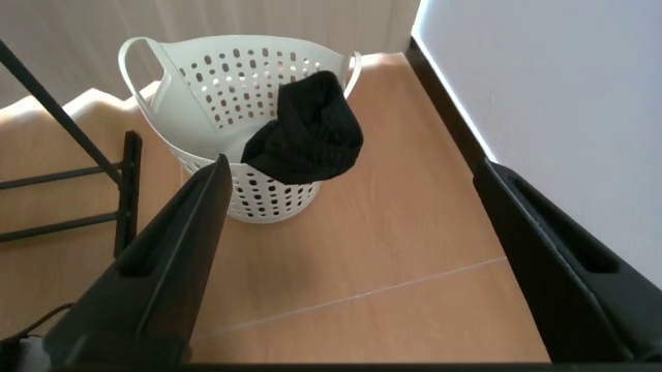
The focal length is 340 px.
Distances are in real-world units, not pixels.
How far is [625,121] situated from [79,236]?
117.3 centimetres

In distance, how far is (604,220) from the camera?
2.054 ft

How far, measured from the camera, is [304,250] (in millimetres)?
830

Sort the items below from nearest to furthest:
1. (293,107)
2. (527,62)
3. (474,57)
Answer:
(293,107) → (527,62) → (474,57)

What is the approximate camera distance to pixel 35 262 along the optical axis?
2.598 ft

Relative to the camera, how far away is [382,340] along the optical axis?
2.373 ft

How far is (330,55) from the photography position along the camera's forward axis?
0.764 meters

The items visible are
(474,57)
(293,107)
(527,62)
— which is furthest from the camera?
(474,57)

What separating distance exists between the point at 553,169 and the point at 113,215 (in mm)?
1046

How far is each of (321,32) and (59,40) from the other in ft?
2.435

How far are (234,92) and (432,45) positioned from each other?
2.135 ft

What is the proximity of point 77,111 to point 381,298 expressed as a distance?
1073 mm

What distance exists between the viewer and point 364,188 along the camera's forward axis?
928 mm

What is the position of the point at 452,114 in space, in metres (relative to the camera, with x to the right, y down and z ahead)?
(0.377, -0.227, 1.030)

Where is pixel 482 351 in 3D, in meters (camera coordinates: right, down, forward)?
(0.325, 0.348, 0.712)

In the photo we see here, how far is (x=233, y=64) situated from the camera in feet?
2.712

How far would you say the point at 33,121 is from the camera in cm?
101.9

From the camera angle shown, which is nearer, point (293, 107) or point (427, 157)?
point (293, 107)

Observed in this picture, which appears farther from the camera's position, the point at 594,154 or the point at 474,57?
the point at 474,57

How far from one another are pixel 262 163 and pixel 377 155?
497mm

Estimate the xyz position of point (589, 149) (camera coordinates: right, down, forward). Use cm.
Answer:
(48.9, -7.4, 62.9)

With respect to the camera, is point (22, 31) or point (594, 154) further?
point (22, 31)

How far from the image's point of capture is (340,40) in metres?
1.112
